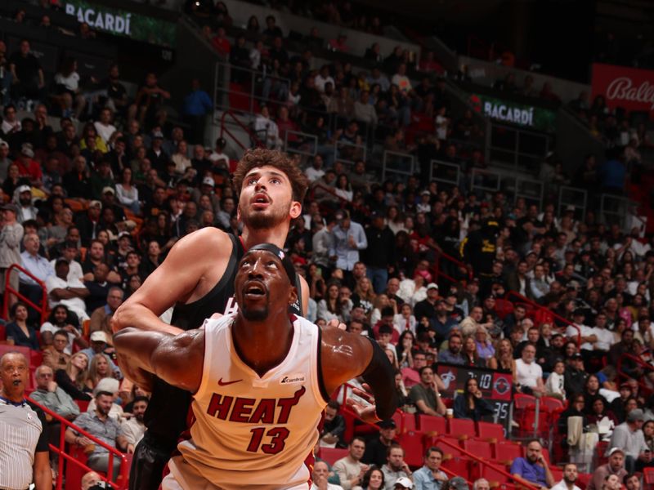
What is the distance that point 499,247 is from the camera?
62.5ft

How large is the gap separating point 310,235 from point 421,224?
9.73 ft

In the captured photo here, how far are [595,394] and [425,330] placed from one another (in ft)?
8.44

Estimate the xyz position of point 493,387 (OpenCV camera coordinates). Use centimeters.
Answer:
(214, 183, 1425)

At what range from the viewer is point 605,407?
15.5 m

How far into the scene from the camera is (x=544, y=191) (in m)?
23.4

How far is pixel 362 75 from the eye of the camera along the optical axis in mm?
22875

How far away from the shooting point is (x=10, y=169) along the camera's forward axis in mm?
14078

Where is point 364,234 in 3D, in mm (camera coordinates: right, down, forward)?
(558, -153, 16641)

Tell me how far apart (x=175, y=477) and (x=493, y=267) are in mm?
14837

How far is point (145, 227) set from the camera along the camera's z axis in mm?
14438

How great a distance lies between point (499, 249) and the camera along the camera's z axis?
19094 millimetres

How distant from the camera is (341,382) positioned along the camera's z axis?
369cm

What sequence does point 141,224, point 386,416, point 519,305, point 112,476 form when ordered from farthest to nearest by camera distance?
point 519,305
point 141,224
point 112,476
point 386,416

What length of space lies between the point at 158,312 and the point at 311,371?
2.76ft

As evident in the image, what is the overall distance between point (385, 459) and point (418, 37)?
17756 mm

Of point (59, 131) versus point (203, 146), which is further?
point (203, 146)

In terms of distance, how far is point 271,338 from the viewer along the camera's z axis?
11.5ft

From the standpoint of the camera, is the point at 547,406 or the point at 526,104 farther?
the point at 526,104

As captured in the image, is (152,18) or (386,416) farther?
(152,18)

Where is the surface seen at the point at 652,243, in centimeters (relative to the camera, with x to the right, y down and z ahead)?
(658, -2, 2239)

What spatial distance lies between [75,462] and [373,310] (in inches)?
250

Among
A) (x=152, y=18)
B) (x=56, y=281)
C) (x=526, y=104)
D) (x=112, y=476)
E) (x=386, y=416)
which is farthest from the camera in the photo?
(x=526, y=104)
